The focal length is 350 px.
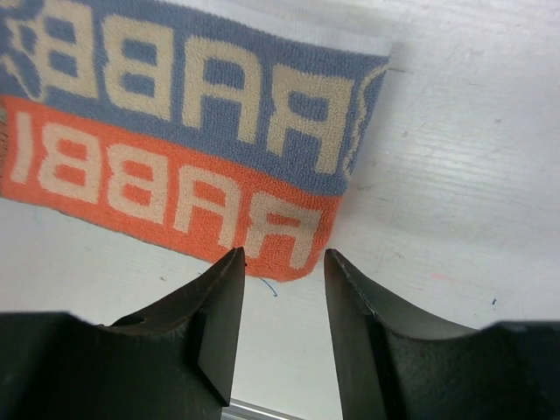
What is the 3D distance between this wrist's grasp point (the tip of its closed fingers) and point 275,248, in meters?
0.030

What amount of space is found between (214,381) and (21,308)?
0.953ft

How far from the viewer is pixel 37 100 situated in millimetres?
173

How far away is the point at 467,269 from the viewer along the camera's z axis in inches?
7.38

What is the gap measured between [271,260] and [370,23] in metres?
0.119

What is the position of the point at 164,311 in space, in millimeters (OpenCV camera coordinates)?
(-29, 22, 80)

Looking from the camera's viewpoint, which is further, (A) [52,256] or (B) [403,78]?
(A) [52,256]

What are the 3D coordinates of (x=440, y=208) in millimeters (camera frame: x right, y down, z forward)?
(78, -3, 175)

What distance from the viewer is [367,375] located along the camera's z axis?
0.073 m

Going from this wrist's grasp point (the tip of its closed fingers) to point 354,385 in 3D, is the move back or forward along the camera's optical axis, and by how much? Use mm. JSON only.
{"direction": "back", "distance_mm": 62}

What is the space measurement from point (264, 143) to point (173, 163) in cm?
5.0

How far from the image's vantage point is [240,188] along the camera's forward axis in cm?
16.8

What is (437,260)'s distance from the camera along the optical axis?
189mm

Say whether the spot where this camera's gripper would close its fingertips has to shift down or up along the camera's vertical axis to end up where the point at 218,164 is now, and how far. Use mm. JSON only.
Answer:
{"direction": "up", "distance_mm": 42}

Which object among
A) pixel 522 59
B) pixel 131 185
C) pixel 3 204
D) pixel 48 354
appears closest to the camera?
pixel 48 354

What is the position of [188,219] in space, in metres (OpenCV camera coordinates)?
(-0.053, 0.002, 0.185)

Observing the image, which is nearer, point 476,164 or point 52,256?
point 476,164

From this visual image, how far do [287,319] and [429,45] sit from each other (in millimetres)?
178

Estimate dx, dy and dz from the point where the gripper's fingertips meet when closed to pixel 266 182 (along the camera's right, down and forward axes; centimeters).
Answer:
(-0.8, -3.3, 1.3)

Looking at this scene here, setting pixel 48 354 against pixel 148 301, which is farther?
pixel 148 301

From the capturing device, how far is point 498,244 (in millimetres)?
177

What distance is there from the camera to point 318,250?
0.589 feet

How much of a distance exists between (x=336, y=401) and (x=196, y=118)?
229mm

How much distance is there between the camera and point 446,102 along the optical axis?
0.496 ft

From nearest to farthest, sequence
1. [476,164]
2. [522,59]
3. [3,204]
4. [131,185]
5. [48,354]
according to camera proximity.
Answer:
[48,354] < [522,59] < [476,164] < [131,185] < [3,204]

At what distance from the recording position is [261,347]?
25.1 cm

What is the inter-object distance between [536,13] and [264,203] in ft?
0.437
